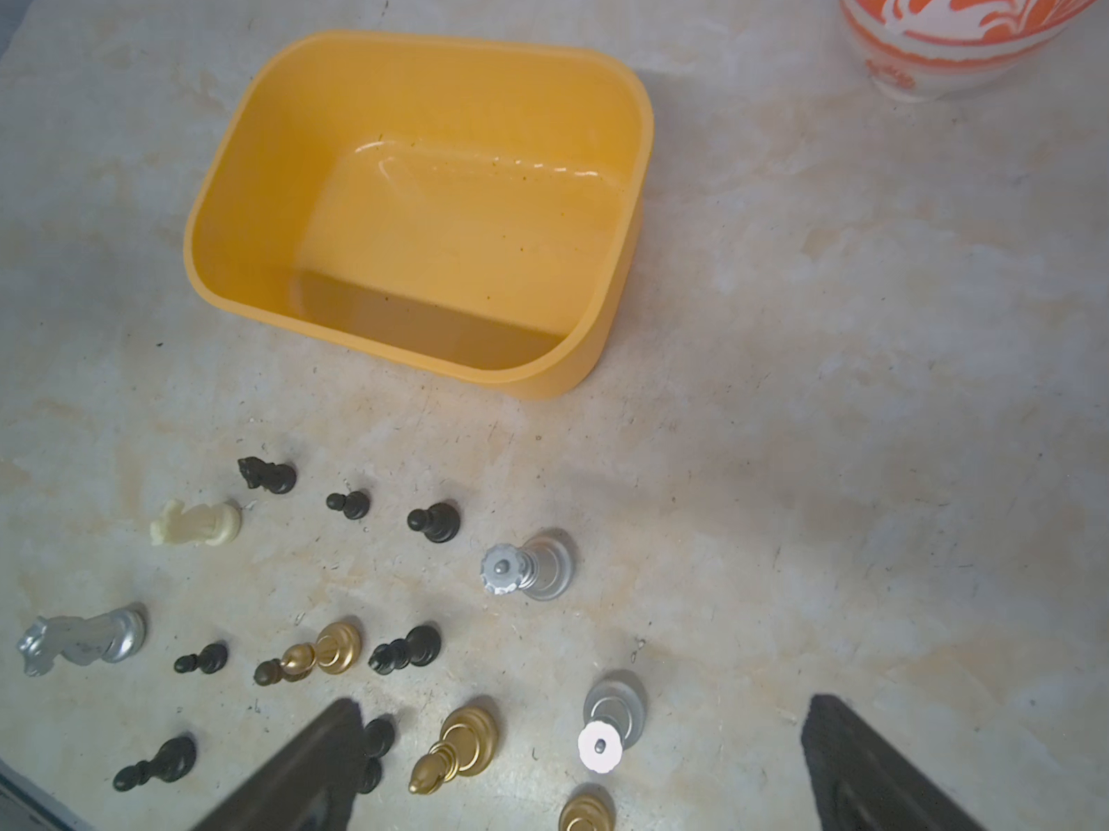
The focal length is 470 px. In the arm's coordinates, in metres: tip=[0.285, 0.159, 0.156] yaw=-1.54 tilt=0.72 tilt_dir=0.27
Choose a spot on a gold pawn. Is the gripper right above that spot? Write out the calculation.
Gold pawn: pixel (462, 754)
Going straight down, the gripper lands at: (649, 611)
Error right in the picture ≈ -0.087 m
Error up in the picture ≈ -0.058 m
Picture right, in the arm's axes = (cos(yaw), sin(yaw)) = (cos(-1.54), sin(-1.54)) = (0.031, -1.000)
Picture up, in the arm's axes = (-sin(yaw), cos(yaw)) = (1.000, 0.031)
Move = error right · picture right + error up · picture up = -0.087 · (0.031, -1.000) + (-0.058) · (1.000, 0.031) = (-0.061, 0.085) m
Goal = tip + move = (0.285, 0.159) + (-0.061, 0.085) = (0.224, 0.244) m
Distance to move = √((-0.061)² + 0.085²) = 0.105 m
Lined up (within 0.02 m)? 0.105 ≥ 0.02, so no
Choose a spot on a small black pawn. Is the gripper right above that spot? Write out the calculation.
Small black pawn: pixel (169, 765)
Going straight down, the gripper lands at: (649, 611)
Error right in the picture ≈ -0.266 m
Error up in the picture ≈ -0.081 m
Picture right, in the arm's axes = (cos(yaw), sin(yaw)) = (cos(-1.54), sin(-1.54)) = (0.031, -1.000)
Picture up, in the arm's axes = (-sin(yaw), cos(yaw)) = (1.000, 0.031)
Move = error right · picture right + error up · picture up = -0.266 · (0.031, -1.000) + (-0.081) · (1.000, 0.031) = (-0.089, 0.263) m
Goal = tip + move = (0.285, 0.159) + (-0.089, 0.263) = (0.196, 0.422) m
Distance to move = √((-0.089)² + 0.263²) = 0.278 m
Lined up (within 0.02 m)? 0.278 ≥ 0.02, so no
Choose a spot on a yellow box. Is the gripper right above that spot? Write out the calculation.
Yellow box: pixel (415, 217)
Going straight down, the gripper lands at: (649, 611)
Error right in the picture ≈ -0.145 m
Error up in the picture ≈ 0.226 m
Picture right, in the arm's axes = (cos(yaw), sin(yaw)) = (cos(-1.54), sin(-1.54)) = (0.031, -1.000)
Picture up, in the arm's axes = (-sin(yaw), cos(yaw)) = (1.000, 0.031)
Move = error right · picture right + error up · picture up = -0.145 · (0.031, -1.000) + 0.226 · (1.000, 0.031) = (0.222, 0.152) m
Goal = tip + move = (0.285, 0.159) + (0.222, 0.152) = (0.507, 0.311) m
Distance to move = √(0.222² + 0.152²) = 0.269 m
Lined up (within 0.02 m)? 0.269 ≥ 0.02, so no
